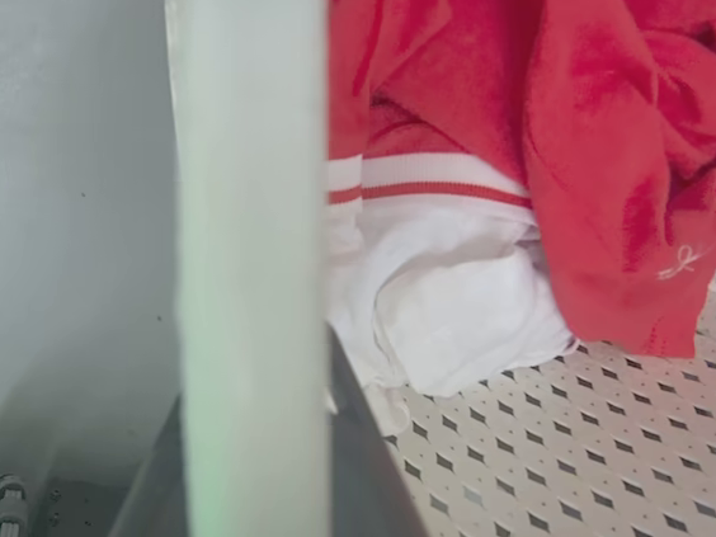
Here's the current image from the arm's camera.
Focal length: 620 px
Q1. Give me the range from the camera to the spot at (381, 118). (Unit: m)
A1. 0.207

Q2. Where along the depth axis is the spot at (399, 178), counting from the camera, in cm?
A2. 20.6

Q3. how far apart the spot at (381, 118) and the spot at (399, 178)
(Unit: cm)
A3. 2.0

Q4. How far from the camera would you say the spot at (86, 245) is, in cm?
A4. 40.5

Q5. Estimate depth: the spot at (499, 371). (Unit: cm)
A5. 23.3

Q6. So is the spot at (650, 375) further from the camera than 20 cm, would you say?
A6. Yes

